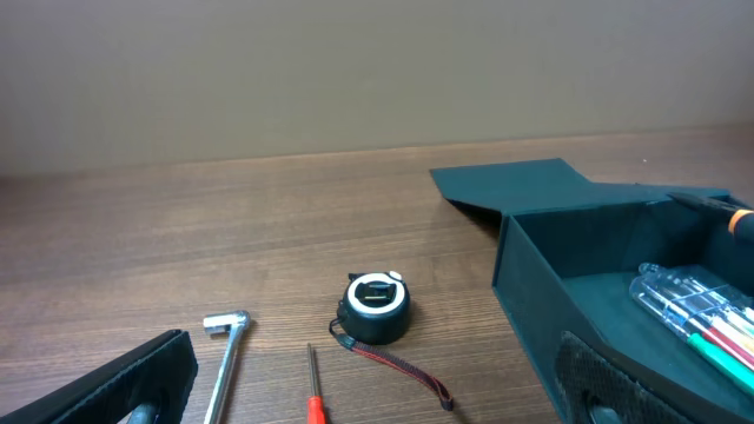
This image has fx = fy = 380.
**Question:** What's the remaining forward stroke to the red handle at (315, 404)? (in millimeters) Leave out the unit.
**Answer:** 96

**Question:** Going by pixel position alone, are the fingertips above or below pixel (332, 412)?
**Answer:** above

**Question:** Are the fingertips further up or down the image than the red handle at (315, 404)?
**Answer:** up

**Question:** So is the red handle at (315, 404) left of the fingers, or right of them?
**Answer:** left

